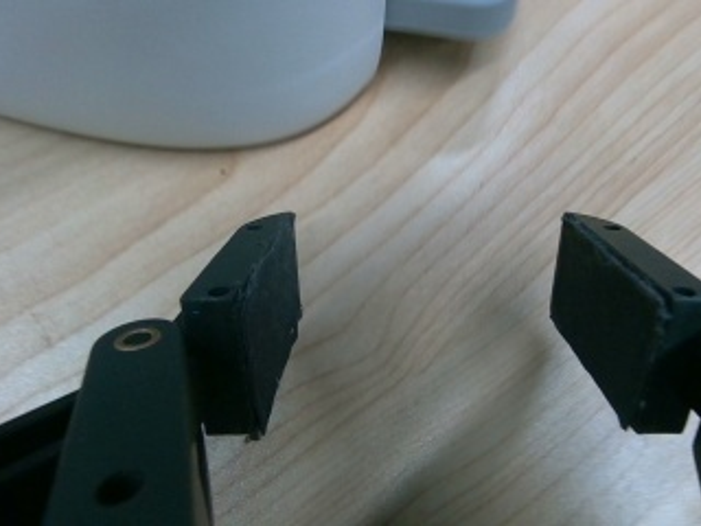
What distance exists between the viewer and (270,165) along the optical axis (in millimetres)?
135

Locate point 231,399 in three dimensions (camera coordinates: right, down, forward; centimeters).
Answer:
(-1.8, 2.1, 7.6)

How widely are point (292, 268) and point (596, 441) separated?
7.5 centimetres

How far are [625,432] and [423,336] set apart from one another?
49mm

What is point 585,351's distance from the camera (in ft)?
0.283

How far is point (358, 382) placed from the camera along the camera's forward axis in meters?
0.106

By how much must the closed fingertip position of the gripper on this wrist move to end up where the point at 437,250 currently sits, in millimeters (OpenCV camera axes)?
(7, 1, 14)

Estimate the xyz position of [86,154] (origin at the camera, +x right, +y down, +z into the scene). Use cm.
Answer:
(-7.3, -3.0, 14.0)

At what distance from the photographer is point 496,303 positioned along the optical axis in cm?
11.3

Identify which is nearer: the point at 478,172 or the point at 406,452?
the point at 406,452

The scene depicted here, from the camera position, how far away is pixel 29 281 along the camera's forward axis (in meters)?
0.122

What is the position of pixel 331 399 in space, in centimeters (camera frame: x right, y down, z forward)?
(-0.4, 3.0, 10.5)

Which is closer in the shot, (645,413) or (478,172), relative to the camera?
(645,413)

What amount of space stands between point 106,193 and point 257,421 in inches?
3.42

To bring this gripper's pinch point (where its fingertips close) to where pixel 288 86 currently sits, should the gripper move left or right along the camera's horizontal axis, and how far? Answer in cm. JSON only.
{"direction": "left", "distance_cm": 3.0}

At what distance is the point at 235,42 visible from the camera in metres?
0.107

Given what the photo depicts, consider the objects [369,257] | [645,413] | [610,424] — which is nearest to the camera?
[645,413]

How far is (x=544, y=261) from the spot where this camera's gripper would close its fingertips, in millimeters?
37

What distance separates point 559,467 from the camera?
0.314ft

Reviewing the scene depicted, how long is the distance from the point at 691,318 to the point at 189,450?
69 millimetres

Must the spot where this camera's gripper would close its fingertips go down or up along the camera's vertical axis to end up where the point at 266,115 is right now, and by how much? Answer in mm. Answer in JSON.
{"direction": "up", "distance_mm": 34}

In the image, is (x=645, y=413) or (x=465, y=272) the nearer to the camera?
(x=645, y=413)

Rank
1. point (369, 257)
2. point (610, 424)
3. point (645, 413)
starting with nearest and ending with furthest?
point (645, 413) < point (610, 424) < point (369, 257)

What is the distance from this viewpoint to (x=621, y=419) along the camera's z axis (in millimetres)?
75

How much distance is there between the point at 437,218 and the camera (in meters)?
0.125

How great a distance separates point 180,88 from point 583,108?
11.5 cm
